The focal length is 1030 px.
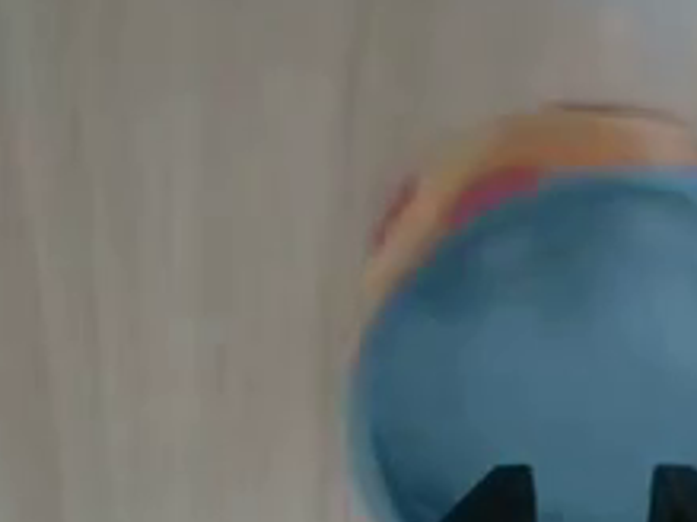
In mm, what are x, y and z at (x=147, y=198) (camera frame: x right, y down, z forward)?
(-35, -11, 196)

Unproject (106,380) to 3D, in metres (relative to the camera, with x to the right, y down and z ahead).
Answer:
(-0.046, 0.024, 0.210)

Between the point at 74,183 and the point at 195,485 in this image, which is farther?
the point at 195,485

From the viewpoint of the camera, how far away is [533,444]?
7.16 inches

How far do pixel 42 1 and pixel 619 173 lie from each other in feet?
0.332

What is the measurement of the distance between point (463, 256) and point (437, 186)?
16 millimetres

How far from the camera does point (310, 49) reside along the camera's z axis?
18.4cm

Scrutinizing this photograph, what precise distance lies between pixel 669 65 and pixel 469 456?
79mm

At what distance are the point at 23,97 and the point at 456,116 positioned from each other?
75mm

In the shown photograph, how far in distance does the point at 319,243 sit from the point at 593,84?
5.8 centimetres

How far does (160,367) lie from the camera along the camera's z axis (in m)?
0.209

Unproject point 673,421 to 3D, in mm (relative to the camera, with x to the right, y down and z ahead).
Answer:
(60, 29, 181)

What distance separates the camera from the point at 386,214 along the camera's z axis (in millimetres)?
194

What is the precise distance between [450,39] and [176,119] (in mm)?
50

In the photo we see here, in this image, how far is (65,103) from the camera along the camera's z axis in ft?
0.624

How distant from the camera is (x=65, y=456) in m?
0.218

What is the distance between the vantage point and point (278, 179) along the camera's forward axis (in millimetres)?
193

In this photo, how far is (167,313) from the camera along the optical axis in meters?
0.204

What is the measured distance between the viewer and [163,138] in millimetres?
191
